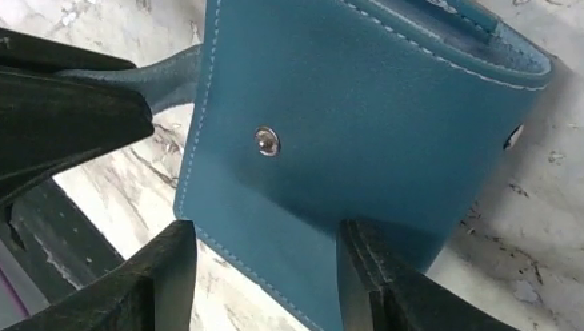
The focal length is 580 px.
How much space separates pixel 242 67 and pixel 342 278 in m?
0.058

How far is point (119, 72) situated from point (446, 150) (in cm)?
8.3

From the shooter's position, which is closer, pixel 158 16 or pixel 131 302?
pixel 131 302

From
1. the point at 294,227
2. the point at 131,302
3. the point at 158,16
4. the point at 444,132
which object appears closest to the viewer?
the point at 131,302

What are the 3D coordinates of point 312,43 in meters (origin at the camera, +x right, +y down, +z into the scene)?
(0.004, -0.027, 0.126)

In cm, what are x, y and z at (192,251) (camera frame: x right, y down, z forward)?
(-2.5, 2.1, 14.4)

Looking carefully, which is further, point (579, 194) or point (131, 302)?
point (579, 194)

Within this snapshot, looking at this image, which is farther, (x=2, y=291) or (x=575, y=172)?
(x=2, y=291)

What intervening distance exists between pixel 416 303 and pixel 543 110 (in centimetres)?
5.7

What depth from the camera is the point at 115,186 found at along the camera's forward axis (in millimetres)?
277

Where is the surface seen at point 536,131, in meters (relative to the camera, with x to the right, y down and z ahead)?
(0.053, -0.007, 0.124)

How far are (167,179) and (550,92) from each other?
0.162m

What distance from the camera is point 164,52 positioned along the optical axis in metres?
0.208

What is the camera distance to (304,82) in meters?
0.132

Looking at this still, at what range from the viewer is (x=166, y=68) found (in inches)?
6.13

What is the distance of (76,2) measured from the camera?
0.237 meters

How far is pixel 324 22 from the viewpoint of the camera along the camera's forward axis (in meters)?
0.121

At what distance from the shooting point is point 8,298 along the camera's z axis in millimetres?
471

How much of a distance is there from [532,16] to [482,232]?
0.179 ft

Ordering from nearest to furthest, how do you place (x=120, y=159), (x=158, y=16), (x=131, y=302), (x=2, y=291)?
1. (x=131, y=302)
2. (x=158, y=16)
3. (x=120, y=159)
4. (x=2, y=291)

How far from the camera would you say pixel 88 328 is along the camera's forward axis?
0.078m

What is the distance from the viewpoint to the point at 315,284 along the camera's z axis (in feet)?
0.542

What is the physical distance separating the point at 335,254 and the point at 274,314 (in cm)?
7.8
